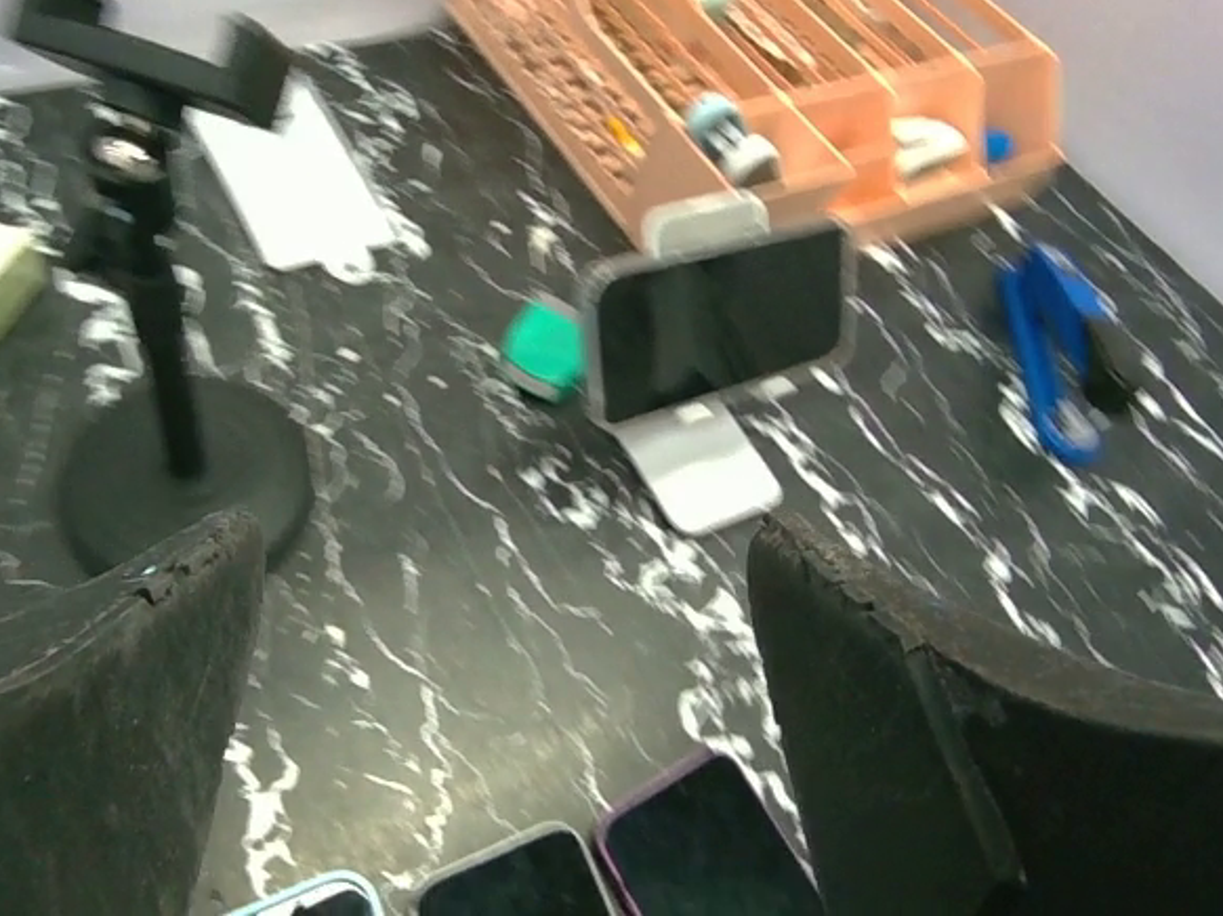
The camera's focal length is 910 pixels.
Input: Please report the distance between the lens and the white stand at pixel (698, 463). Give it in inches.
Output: About 18.5 in.
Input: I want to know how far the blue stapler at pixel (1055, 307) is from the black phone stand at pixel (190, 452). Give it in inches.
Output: About 19.9 in.
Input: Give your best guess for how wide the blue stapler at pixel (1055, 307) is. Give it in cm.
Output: About 6.1 cm.
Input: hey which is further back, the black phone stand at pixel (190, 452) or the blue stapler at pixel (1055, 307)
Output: The blue stapler.
